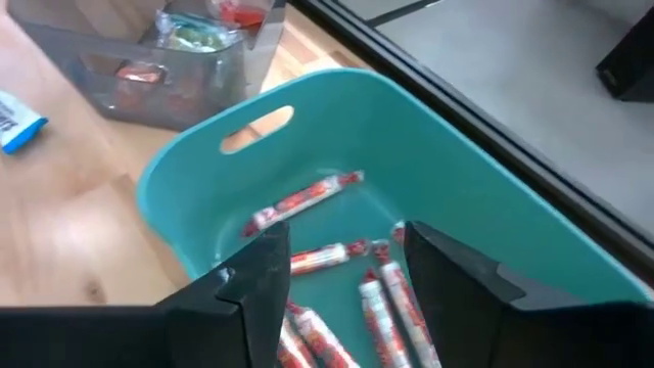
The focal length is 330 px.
Operator: From the camera's perspective, if the gripper moves sideways to knock the blue-and-white packet at x=21, y=122 aside, is the gripper side closest to the blue-and-white packet at x=21, y=122 its left or right?
(a) right
(b) left
Robot: (b) left
Operator: Suppose the blue-and-white packet at x=21, y=122 gets nudged to the left in the picture; would it end up more centred?
(a) no
(b) yes
Robot: (a) no
